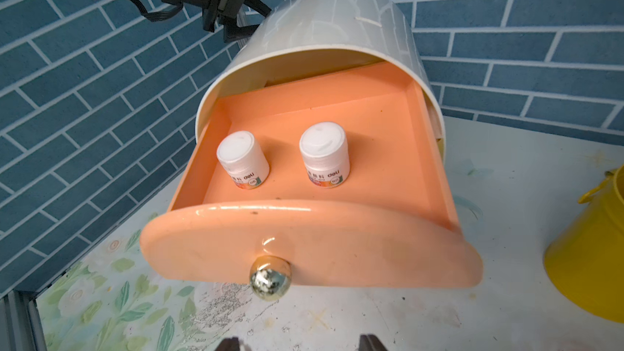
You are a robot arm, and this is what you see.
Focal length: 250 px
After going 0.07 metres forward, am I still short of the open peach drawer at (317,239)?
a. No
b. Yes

a

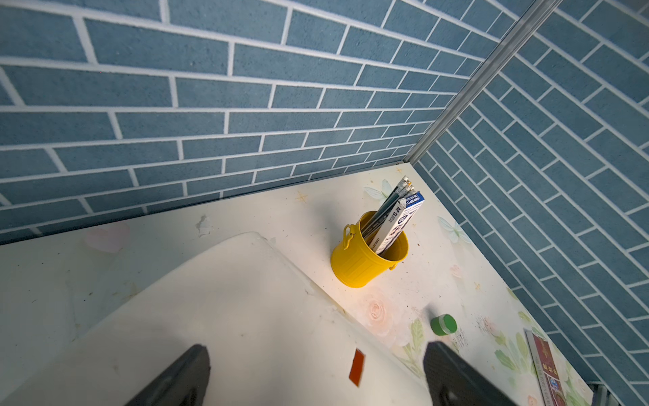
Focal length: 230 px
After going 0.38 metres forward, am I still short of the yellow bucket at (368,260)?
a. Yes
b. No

b

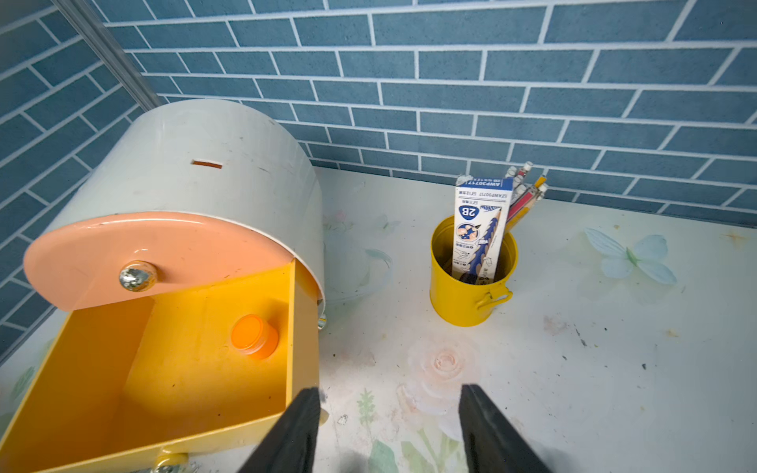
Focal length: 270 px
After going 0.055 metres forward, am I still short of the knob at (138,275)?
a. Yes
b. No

a

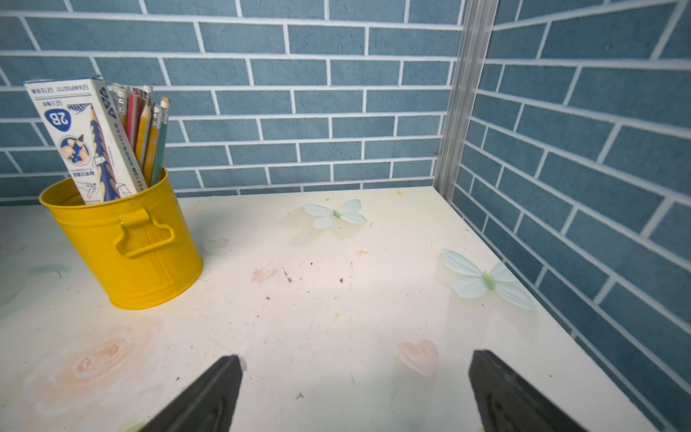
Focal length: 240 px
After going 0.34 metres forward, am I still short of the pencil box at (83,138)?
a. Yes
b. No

b

